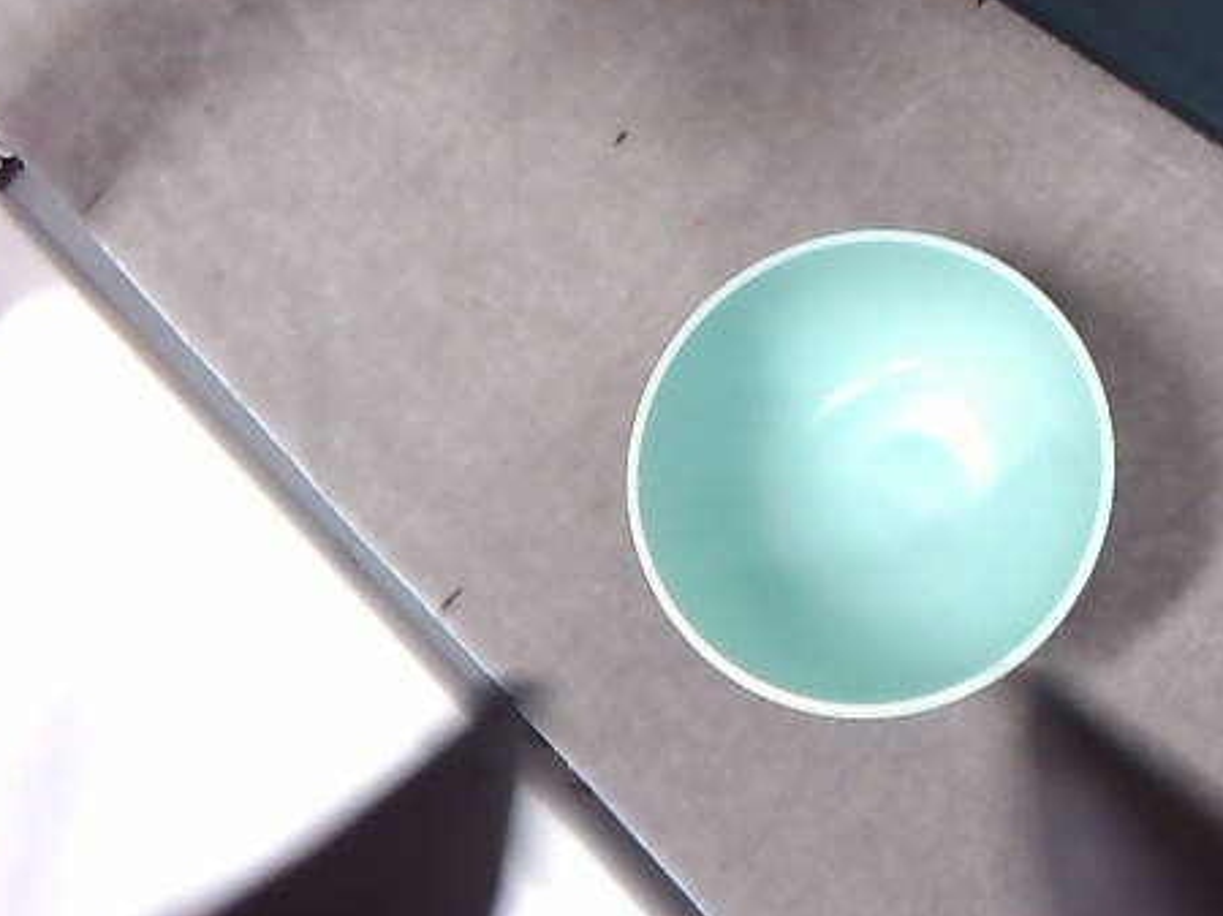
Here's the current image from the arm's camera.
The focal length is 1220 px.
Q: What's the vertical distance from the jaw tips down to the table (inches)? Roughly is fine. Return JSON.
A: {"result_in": 9}
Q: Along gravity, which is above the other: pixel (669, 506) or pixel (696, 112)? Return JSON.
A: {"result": "pixel (669, 506)"}
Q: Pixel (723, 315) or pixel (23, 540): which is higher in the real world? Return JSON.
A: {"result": "pixel (723, 315)"}
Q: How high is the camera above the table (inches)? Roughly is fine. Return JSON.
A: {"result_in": 13}
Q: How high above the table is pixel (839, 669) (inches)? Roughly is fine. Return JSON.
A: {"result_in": 2}
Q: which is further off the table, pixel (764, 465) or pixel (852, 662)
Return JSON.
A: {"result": "pixel (852, 662)"}
